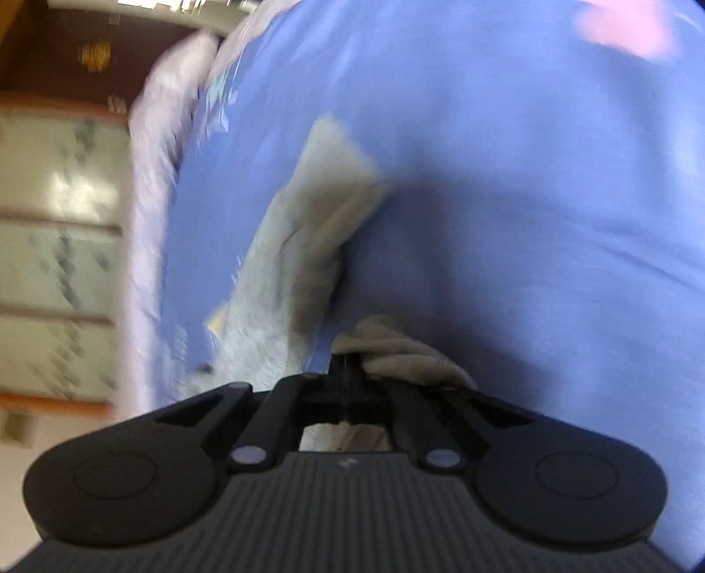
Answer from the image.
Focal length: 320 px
Q1. If I'm looking through this camera, how far away is the surface at (195, 466)?
A1. About 0.050 m from the camera.

Q2. How much distance separates the camera from the surface at (149, 83)?
A2. Roughly 0.544 m from the viewpoint.

Q3. What's the camera depth reading for the surface at (526, 187)?
A3. The surface at (526, 187) sits about 0.097 m away.

Q4. i need the depth for the surface at (338, 388)
A4. 0.097 m from the camera.

